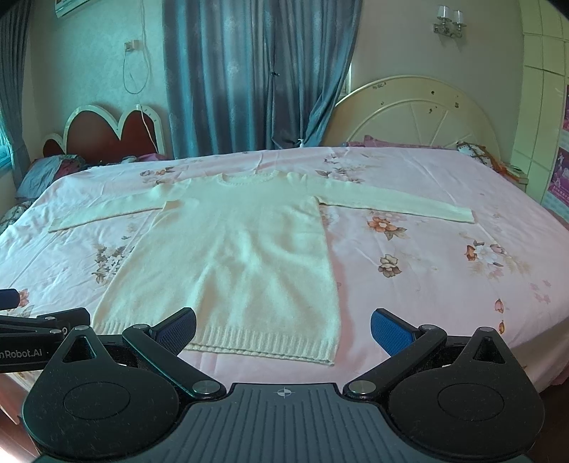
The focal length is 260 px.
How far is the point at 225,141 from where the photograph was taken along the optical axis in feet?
6.210

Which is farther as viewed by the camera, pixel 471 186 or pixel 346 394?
pixel 471 186

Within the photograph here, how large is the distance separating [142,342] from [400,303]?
0.347 meters

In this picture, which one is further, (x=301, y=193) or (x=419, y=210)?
(x=301, y=193)

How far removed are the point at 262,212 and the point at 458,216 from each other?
0.458 metres

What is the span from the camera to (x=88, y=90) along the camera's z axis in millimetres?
1523

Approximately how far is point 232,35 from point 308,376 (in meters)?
2.020

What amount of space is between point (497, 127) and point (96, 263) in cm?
306.2

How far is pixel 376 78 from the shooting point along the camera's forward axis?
64.78 inches

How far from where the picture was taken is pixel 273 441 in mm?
41

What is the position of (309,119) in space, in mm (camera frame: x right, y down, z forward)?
(185, -942, 1811)

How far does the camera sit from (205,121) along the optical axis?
5.807ft

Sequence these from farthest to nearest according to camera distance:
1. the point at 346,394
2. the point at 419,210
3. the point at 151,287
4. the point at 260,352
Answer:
the point at 419,210 > the point at 151,287 > the point at 260,352 > the point at 346,394

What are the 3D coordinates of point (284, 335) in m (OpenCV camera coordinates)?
(0.000, 0.108, 0.308)

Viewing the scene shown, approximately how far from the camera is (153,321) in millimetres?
323

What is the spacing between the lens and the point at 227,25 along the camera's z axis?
135.3 cm

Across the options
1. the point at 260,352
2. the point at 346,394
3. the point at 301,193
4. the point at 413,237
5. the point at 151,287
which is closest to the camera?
the point at 346,394

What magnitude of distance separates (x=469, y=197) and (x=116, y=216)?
3.134 ft

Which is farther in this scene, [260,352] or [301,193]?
[301,193]

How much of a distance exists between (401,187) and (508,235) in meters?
0.321

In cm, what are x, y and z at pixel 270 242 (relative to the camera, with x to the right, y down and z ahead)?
(-2.6, -0.7, 47.2)

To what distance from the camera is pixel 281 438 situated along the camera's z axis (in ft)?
0.138

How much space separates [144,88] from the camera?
1.613m
